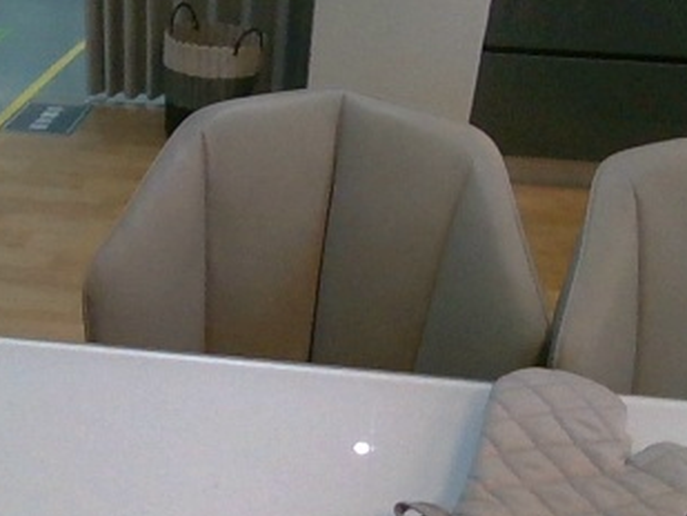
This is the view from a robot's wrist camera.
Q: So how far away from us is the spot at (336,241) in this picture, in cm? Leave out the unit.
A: 90.9
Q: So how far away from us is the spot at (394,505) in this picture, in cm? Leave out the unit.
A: 62.3
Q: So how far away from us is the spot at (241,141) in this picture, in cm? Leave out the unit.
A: 88.0
